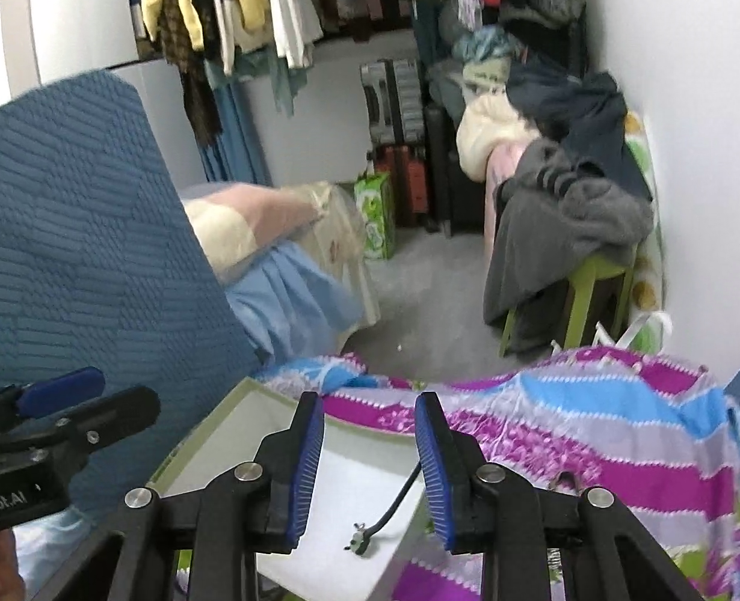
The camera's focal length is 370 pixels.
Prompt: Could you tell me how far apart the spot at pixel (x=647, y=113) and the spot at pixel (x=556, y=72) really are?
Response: 307 millimeters

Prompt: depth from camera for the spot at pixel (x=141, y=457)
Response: 339 millimeters

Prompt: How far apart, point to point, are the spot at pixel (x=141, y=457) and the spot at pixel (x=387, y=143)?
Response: 1559 millimeters

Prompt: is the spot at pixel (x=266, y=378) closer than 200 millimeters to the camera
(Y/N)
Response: N

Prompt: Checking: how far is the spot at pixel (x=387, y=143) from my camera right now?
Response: 1571 millimeters

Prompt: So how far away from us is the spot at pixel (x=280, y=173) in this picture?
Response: 2485 millimeters

